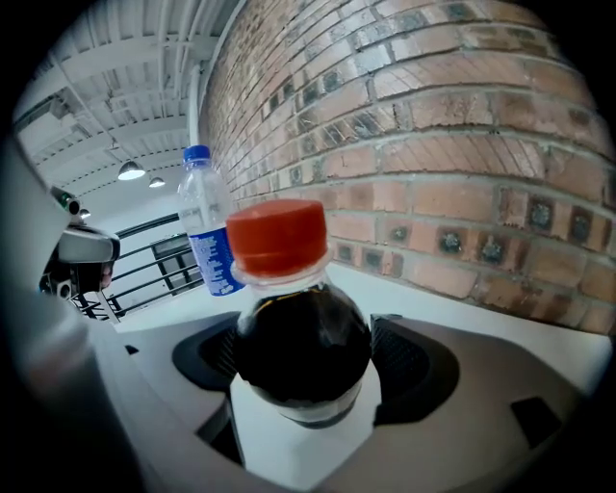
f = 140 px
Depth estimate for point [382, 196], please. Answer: 22.0 centimeters
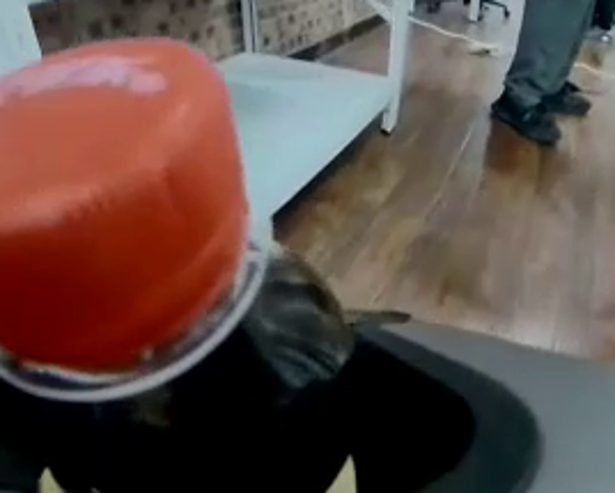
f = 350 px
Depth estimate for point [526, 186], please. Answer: 95.5 centimeters
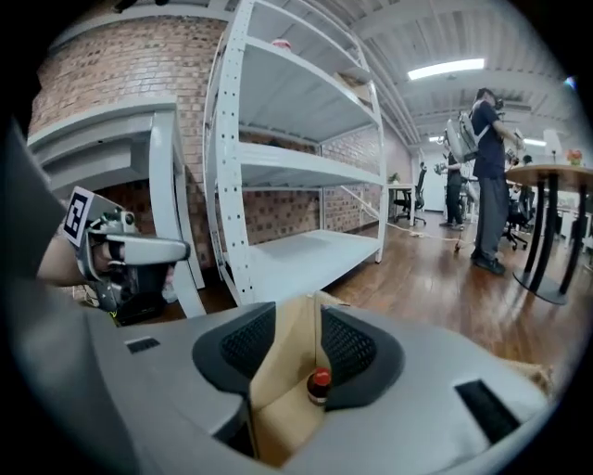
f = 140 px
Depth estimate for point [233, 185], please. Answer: 28.3 centimeters
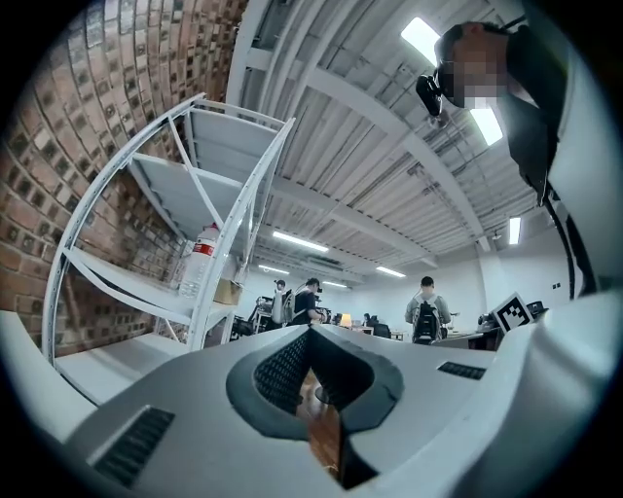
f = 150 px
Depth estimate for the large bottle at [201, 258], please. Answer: 48.2 centimeters
